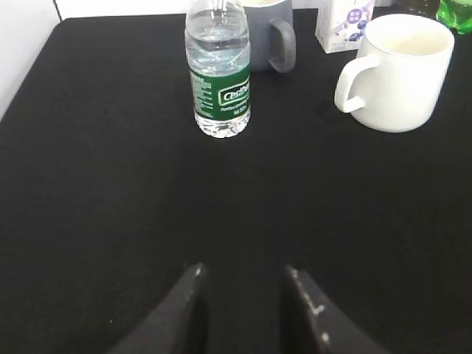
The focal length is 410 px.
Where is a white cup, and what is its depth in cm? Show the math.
Pixel: (389, 87)
Endpoints: (356, 58), (441, 87)
Span in the image = √((441 - 356)² + (87 - 58)²) = 90 px
Actual span ≈ 8.5 cm
Depth = focal length × actual span / span in the image = 410 × 8.5 / 90 = 38.7 cm
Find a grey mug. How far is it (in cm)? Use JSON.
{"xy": [272, 39], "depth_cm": 46.7}
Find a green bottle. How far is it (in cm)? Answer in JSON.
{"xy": [463, 16], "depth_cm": 54.2}
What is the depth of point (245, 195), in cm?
36.6
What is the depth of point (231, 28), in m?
0.346
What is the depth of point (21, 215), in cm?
35.7
